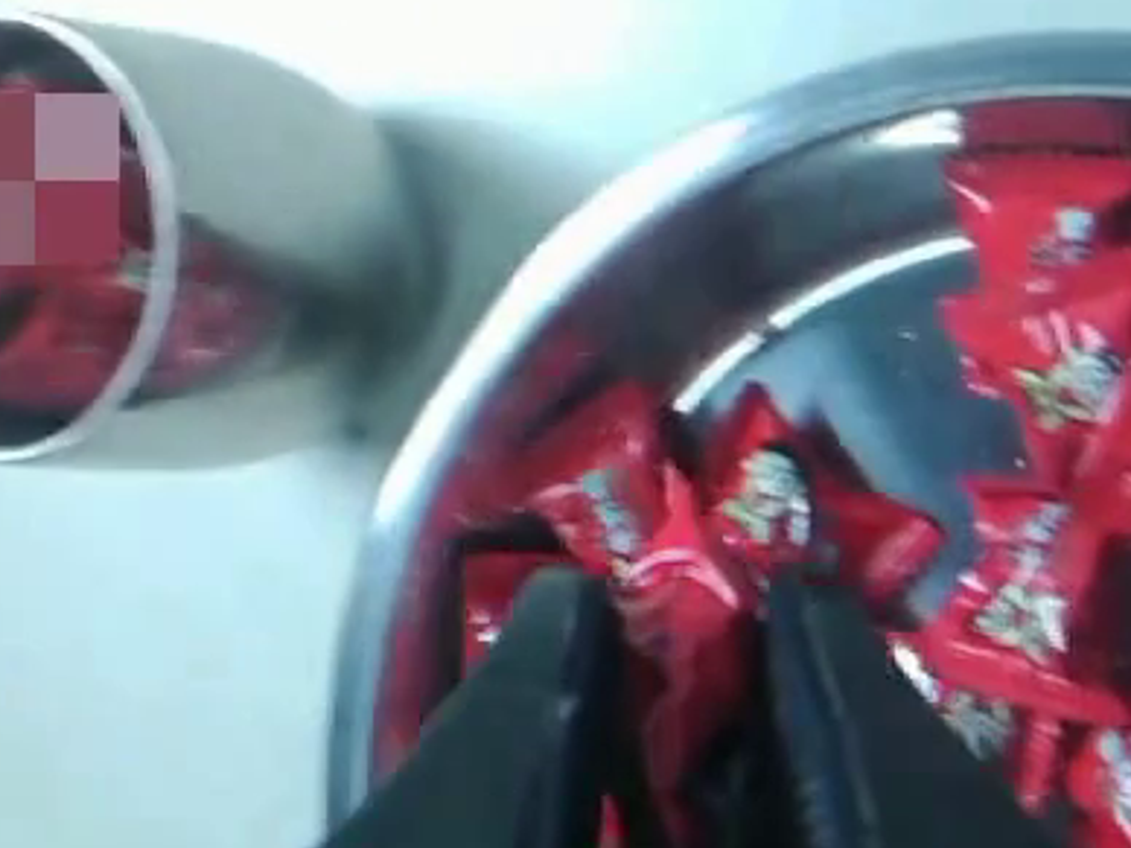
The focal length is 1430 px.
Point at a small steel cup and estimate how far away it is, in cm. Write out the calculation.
Position in the image: (263, 164)
Edge pixels: (126, 465), (137, 31)
Span in the image = sqrt((137 - 126)**2 + (465 - 31)**2) = 434 px
Actual span ~ 6.5 cm
Depth = focal length * actual span / span in the image = 1430 * 6.5 / 434 = 21.4 cm
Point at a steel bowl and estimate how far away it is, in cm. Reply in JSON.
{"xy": [788, 252], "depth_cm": 23.0}
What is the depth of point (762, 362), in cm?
24.1
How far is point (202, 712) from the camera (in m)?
0.291
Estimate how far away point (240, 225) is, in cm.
21.2
